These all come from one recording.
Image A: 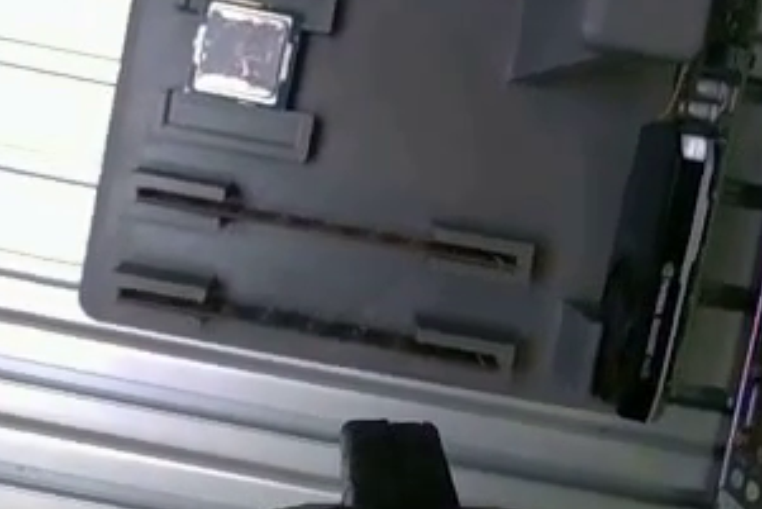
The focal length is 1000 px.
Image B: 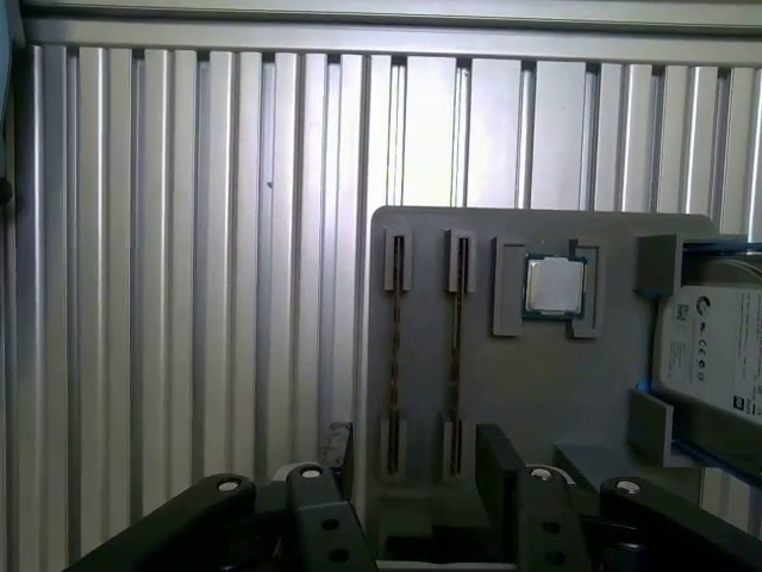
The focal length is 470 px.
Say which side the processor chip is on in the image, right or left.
right

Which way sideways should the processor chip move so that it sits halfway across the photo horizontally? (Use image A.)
right

